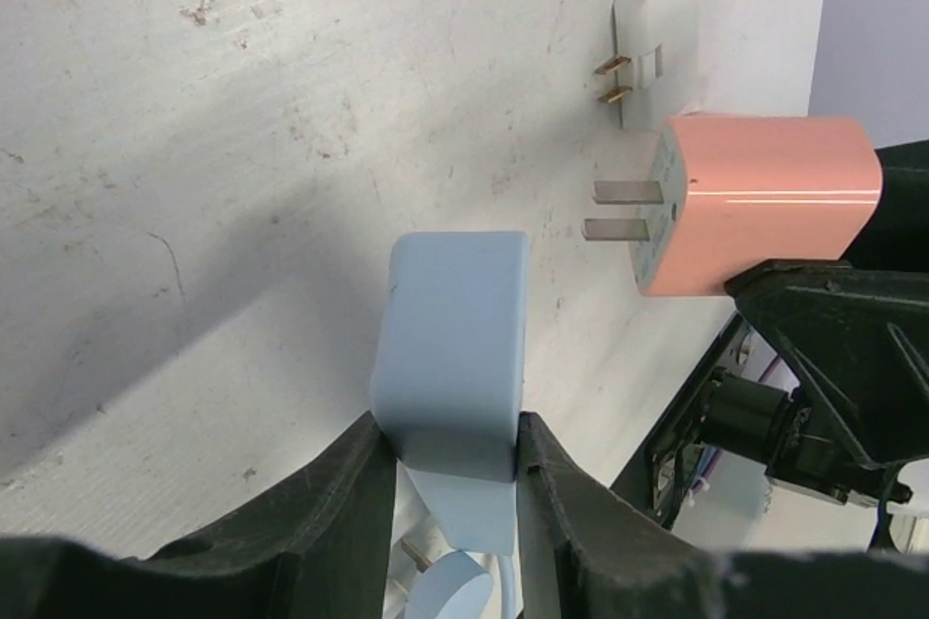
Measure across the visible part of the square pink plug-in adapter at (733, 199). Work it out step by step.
Real size ≈ 3.6 cm
Edges: (733, 115), (733, 275)
Size in pixels = 275 - 115 = 160 px
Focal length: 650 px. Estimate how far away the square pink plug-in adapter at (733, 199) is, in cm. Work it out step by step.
Depth = focal length * real size / size in pixels = 650 * 3.6 / 160 = 14.6 cm
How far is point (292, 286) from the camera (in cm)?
18.8
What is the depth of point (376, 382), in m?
0.119
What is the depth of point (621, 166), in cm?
32.7
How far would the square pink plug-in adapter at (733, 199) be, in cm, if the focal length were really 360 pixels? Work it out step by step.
Depth = focal length * real size / size in pixels = 360 * 3.6 / 160 = 8.1 cm
